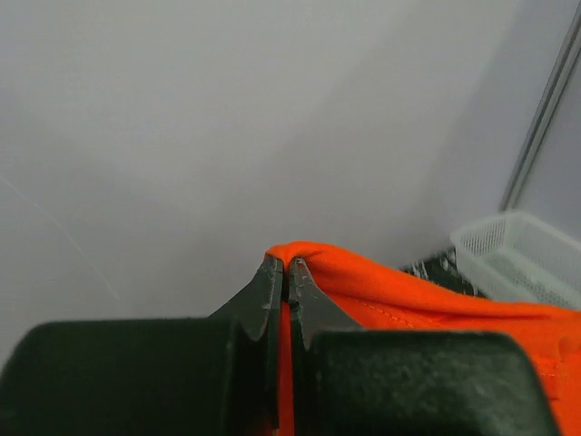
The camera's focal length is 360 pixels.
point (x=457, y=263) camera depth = 91.0 centimetres
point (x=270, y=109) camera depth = 52.2 centimetres
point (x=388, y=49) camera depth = 55.4 centimetres
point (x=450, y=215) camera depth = 89.0 centimetres
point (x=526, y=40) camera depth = 67.5 centimetres
